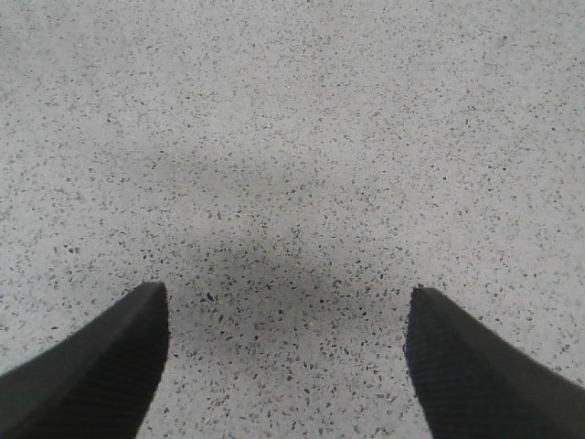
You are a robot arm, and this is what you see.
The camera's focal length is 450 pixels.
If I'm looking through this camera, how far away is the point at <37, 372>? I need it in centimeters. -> About 7 cm from the camera.
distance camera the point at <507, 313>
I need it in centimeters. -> 25 cm from the camera.
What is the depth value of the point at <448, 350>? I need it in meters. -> About 0.09 m from the camera.
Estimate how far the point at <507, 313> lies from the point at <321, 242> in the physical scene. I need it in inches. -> I get 4 in.
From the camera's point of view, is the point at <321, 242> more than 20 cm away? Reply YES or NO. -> YES
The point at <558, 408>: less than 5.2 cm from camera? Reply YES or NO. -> NO
